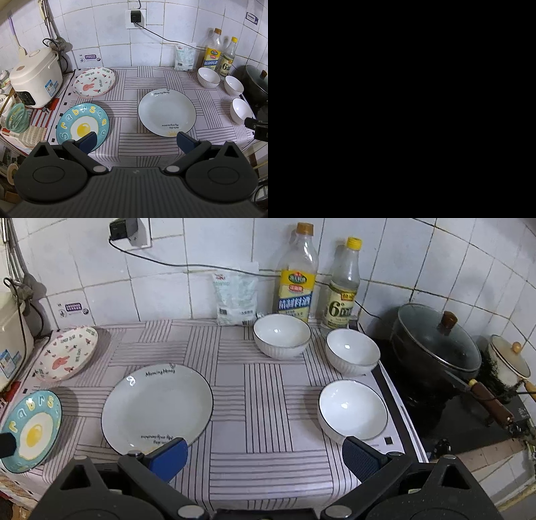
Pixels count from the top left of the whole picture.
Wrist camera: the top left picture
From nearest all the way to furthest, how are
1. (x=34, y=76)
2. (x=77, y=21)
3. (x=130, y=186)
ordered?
(x=130, y=186) < (x=34, y=76) < (x=77, y=21)

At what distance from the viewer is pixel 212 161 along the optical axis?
5.9cm

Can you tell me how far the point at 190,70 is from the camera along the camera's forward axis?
24.28 inches

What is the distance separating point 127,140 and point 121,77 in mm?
325

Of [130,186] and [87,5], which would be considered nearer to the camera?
[130,186]

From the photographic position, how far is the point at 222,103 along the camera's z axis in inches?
19.18

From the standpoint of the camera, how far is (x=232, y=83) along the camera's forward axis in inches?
20.46

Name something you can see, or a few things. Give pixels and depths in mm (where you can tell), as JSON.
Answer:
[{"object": "green basket", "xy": [17, 118]}, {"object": "rice cooker", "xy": [35, 77], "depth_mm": 374}, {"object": "pink rabbit plate", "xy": [93, 82], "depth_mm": 600}, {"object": "blue egg plate", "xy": [83, 123], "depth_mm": 442}, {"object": "white plate", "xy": [167, 113], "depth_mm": 471}]

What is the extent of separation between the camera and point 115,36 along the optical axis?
1.716ft

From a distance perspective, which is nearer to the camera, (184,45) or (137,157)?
(137,157)

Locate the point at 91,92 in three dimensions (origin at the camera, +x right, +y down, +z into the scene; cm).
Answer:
(-20.8, -5.4, 55.6)

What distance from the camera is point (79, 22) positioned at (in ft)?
1.44

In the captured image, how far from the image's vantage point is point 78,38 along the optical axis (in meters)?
0.51

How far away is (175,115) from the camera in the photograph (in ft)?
1.51

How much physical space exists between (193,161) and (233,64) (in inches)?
32.91

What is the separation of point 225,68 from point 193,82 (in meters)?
0.23

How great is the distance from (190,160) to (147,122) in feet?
1.25

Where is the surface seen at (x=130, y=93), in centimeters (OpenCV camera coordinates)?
(-2.6, -4.6, 54.5)
